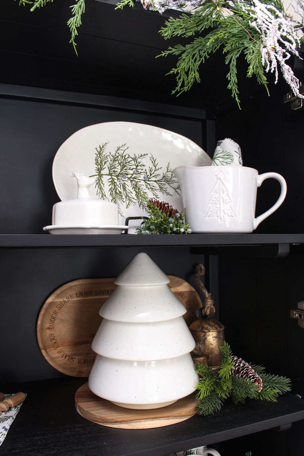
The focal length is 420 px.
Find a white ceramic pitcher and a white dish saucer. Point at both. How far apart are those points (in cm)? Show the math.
White ceramic pitcher: at (223, 197), depth ≈ 79.1 cm
White dish saucer: at (85, 229), depth ≈ 72.3 cm
Gap across the image ≈ 25.9 cm
Depth gap = 79.1 − 72.3 = 6.8 cm
Total distance = √(gap across the image² + depth gap²) = √(25.9² + 6.8²) = 26.8 cm
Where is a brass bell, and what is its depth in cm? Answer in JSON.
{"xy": [206, 329], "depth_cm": 93.6}
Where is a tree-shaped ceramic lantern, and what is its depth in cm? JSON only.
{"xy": [143, 342], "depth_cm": 78.4}
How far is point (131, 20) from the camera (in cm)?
75.2
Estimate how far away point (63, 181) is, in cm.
89.3
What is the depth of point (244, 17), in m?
0.758
